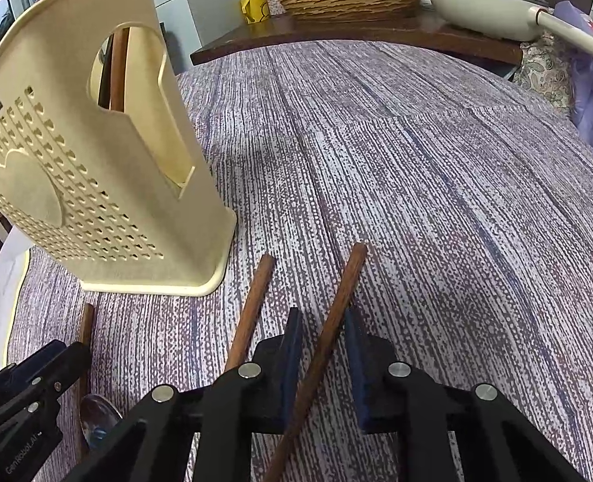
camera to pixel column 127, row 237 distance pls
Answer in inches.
4.5 in
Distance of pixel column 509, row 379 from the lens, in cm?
9.0 cm
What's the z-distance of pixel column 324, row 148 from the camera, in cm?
20.5 cm
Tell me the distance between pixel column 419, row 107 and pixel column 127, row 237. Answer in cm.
24.8 cm
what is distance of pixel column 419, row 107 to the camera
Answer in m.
0.224 m
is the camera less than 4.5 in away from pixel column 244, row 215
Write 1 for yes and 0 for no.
0
